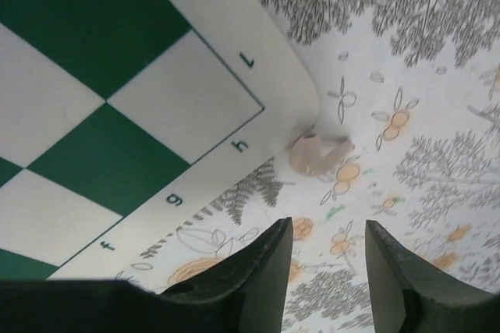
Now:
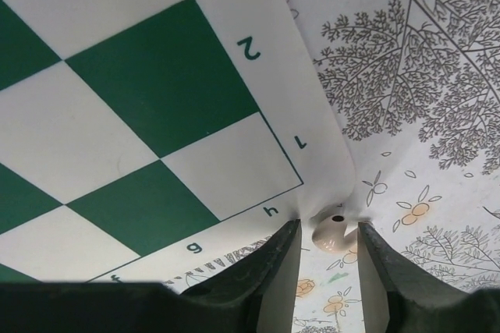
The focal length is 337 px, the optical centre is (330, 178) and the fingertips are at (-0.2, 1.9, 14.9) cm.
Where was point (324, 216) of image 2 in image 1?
[296, 141]
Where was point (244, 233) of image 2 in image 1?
[221, 175]
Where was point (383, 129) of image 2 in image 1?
[331, 26]
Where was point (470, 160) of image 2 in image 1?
[438, 51]
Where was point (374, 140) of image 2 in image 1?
[325, 42]
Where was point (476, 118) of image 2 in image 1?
out of view
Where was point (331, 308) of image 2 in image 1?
[337, 249]
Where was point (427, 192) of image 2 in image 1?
[401, 97]
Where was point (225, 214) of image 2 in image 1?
[194, 155]
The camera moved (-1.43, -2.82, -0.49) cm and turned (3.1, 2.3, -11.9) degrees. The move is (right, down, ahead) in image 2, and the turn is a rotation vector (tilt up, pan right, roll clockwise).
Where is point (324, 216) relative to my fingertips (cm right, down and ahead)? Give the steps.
Same point in image 1: (296, 141)
Lens distortion: small
Corrected for the turn = (296, 141) rotated by (-3.1, -2.3, 11.9) degrees = (289, 152)
Shift in y = 152 − 216 = -64 px
Pixels from centre = 152 − 178 = -26 px
Depth = (focal length × move down − pixels from centre × move ahead) ÷ shift = (337 × (-2.82) − (-26) × (-0.49)) ÷ (-64) = (-950.34 − 12.74) ÷ (-64) = -963.08 ÷ (-64) = 15.0 cm
Right of the camera = (x − centre x) × depth ÷ focal length = (324 − 330) × 15.0 ÷ 337 = -0.3 cm
Down from the camera = (y − centre y) × depth ÷ focal length = (216 − 178) × 15.0 ÷ 337 = 1.7 cm
Offset = (right, down, depth) − fingertips = (-0.3, 1.7, 15.0) − (-0.2, 1.9, 14.9) = (-0.1, -0.2, 0.1) cm
Would the fingertips close on that exact spot? yes
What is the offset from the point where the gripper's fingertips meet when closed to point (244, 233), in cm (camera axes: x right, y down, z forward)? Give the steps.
Same point in image 1: (221, 175)
Lens distortion: small
Corrected for the turn = (221, 175) rotated by (-3.1, -2.3, 11.9) degrees = (207, 169)
Shift in y = 169 − 233 = -64 px
Pixels from centre = 169 − 178 = -9 px
Depth = (focal length × move down − pixels from centre × move ahead) ÷ shift = (337 × (-2.82) − (-9) × (-0.49)) ÷ (-64) = (-950.34 − 4.41) ÷ (-64) = -954.75 ÷ (-64) = 14.9 cm
Right of the camera = (x − centre x) × depth ÷ focal length = (244 − 330) × 14.9 ÷ 337 = -3.8 cm
Down from the camera = (y − centre y) × depth ÷ focal length = (233 − 178) × 14.9 ÷ 337 = 2.4 cm
Offset = (right, down, depth) − fingertips = (-3.8, 2.4, 14.9) − (-0.2, 1.9, 14.9) = (-3.6, 0.5, 0.0) cm
Would the fingertips close on that exact spot? maybe
